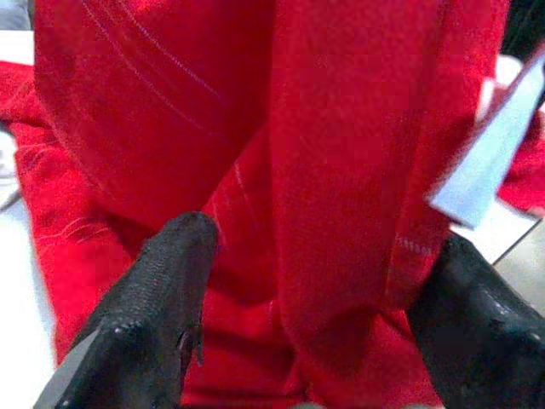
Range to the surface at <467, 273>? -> About 66 millimeters.
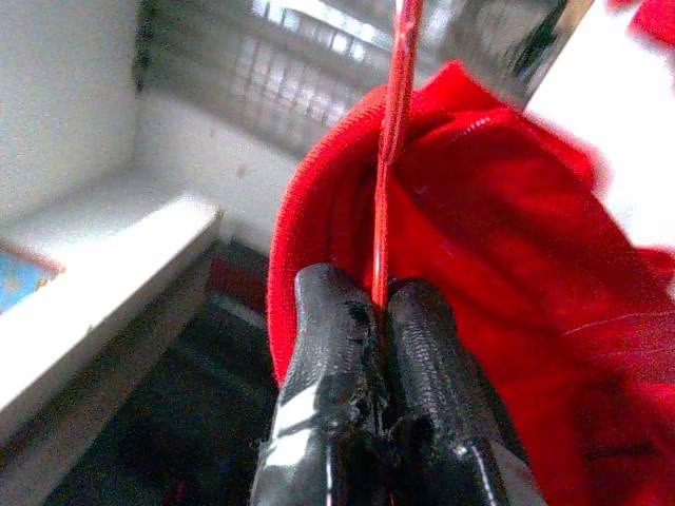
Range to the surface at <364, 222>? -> About 118 millimeters.
